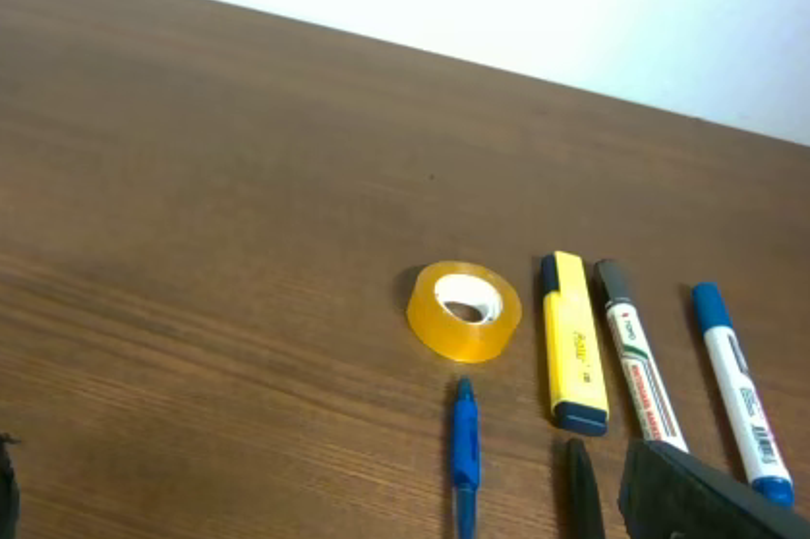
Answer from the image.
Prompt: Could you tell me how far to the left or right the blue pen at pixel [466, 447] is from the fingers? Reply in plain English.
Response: Laterally, the blue pen at pixel [466, 447] lies away from the gripper tips by 59 millimeters to the right.

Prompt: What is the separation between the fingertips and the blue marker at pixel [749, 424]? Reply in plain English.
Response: From the fingertips, the distance to the blue marker at pixel [749, 424] comes to 285 millimeters.

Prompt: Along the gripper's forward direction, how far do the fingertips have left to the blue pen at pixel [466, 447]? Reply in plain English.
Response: The fingertips would draw even with the blue pen at pixel [466, 447] after a forward move of 132 millimeters.

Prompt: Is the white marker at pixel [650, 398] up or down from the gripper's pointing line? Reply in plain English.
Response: For pointing at the white marker at pixel [650, 398], the required vertical shift in the gripper's own frame is down.

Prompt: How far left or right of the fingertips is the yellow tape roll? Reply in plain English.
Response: The horizontal offset in the image from the tool tip to the yellow tape roll is 70 millimeters to the right.

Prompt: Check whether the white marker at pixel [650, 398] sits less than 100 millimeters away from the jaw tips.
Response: no

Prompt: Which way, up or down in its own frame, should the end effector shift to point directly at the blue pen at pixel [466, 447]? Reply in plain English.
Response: For pointing at the blue pen at pixel [466, 447], the required vertical shift in the gripper frame is down.

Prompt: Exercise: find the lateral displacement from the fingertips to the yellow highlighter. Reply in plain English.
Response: The sideways correction needed to align the end effector with the yellow highlighter is 117 millimeters to the right.

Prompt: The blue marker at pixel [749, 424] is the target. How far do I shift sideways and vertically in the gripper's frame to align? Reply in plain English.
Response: To center the blue marker at pixel [749, 424] on the tool axis, the gripper moves 198 millimeters to the right and 128 millimeters down.

